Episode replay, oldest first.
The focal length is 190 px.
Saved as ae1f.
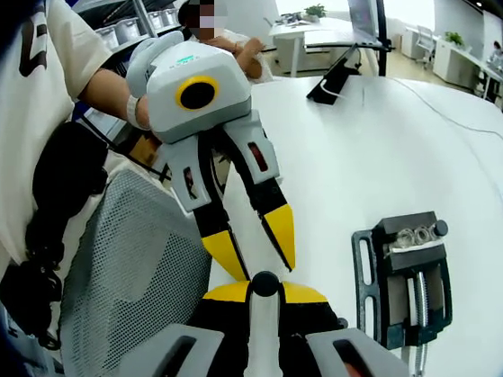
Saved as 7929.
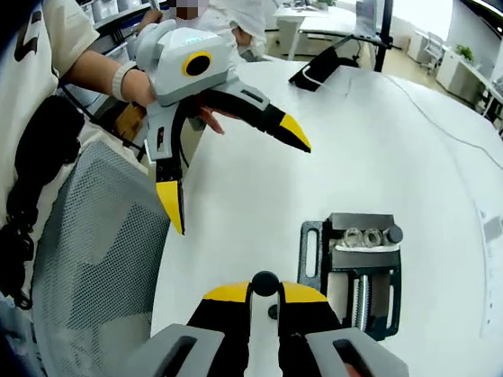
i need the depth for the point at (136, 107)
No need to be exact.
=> 1391 millimeters
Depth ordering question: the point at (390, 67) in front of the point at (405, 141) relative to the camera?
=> nope
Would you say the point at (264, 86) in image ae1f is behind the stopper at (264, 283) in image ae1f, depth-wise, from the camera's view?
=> yep
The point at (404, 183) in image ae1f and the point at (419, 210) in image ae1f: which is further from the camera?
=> the point at (404, 183) in image ae1f
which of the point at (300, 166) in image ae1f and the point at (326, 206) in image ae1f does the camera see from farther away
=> the point at (300, 166) in image ae1f
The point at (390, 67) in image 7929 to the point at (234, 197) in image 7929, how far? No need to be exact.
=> 3335 millimeters
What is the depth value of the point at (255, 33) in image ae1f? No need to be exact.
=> 2913 millimeters
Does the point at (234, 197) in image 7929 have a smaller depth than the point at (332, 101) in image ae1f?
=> yep
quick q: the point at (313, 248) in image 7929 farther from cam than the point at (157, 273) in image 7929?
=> nope
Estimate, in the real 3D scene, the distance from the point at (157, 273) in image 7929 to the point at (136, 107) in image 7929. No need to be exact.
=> 1692 millimeters
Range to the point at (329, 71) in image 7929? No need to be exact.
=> 423 millimeters
